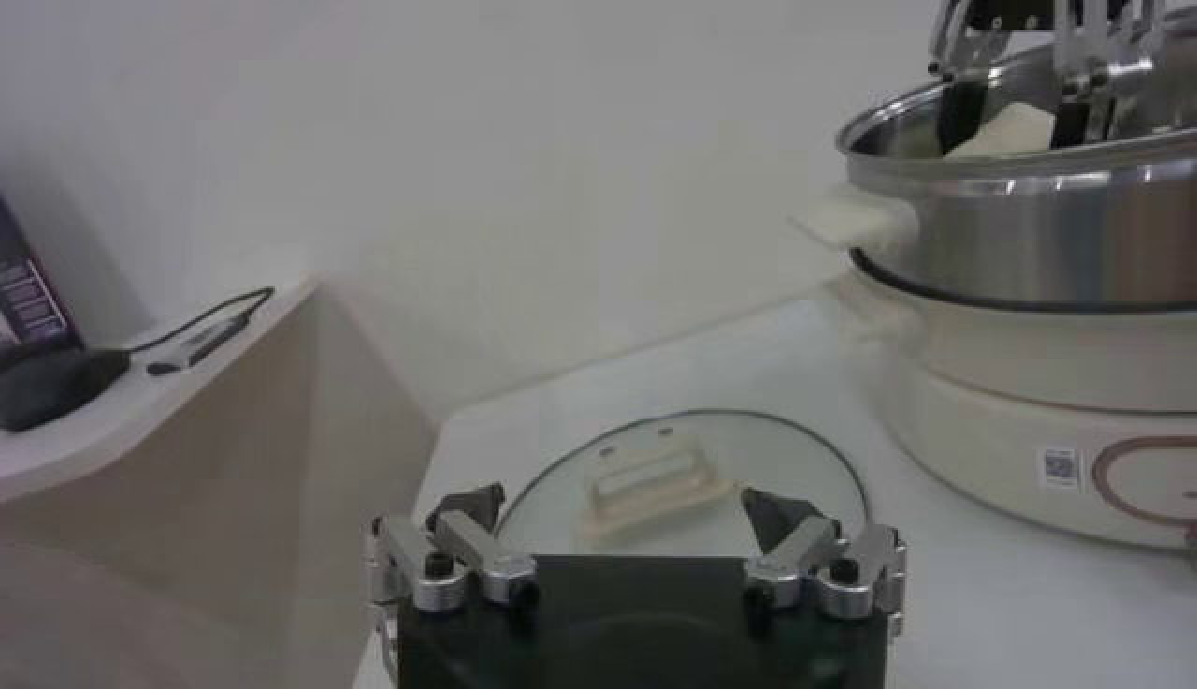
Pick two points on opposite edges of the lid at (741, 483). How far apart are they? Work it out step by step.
Physical size ≈ 26.7 cm
Edge pixels: (536, 480), (862, 486)
Size in pixels = √((862 - 536)² + (486 - 480)²) = 326 px
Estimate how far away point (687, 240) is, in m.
0.67
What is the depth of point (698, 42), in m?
0.59
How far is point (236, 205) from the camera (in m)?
0.64
